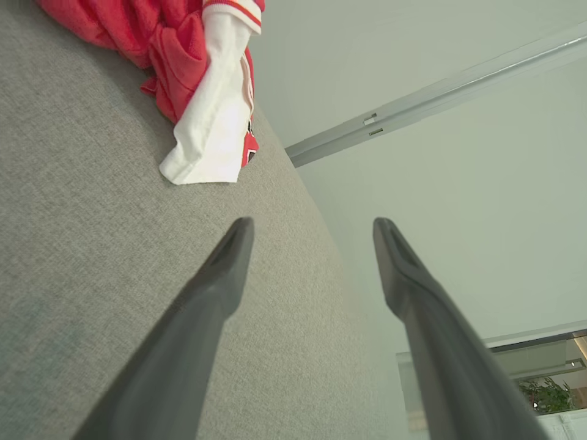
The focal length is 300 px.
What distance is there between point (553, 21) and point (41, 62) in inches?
32.41

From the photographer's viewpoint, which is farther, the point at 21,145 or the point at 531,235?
the point at 531,235

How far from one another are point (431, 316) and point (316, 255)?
1.134 feet

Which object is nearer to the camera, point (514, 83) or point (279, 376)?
point (279, 376)

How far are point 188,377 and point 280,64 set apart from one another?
0.716 metres

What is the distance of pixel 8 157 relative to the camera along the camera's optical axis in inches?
5.20

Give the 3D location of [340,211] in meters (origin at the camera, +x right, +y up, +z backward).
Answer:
(0.144, 0.028, -0.897)

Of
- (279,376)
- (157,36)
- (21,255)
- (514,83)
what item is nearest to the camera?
(21,255)

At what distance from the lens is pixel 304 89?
69.1 centimetres

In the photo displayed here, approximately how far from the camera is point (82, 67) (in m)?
0.173

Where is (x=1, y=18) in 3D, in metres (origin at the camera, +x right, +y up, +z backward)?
(-0.146, 0.100, -0.140)

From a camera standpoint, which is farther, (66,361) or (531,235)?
(531,235)

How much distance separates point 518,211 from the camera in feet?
2.681

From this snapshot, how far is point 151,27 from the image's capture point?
6.77 inches

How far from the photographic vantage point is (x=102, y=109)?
0.179 m

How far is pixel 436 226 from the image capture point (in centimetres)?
88.0

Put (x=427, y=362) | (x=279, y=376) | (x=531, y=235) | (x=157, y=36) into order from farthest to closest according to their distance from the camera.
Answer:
(x=531, y=235), (x=279, y=376), (x=157, y=36), (x=427, y=362)

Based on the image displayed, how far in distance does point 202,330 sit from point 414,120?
75.8cm

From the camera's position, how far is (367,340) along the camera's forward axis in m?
0.532

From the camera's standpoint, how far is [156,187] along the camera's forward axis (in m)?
0.199

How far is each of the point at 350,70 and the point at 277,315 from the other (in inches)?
22.87

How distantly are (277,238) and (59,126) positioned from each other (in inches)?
8.28

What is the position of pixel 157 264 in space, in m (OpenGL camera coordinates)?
(-0.083, -0.027, -0.186)
